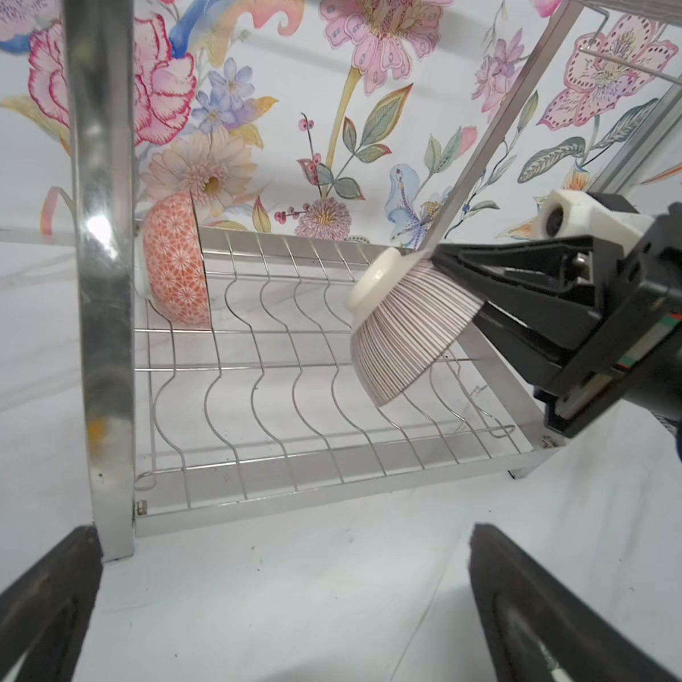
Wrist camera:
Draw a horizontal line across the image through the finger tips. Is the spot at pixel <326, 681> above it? no
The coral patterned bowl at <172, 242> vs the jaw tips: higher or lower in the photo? higher
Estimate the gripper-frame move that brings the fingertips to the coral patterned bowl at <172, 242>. left: 0.086 metres, up: 0.015 metres, forward: 0.224 metres
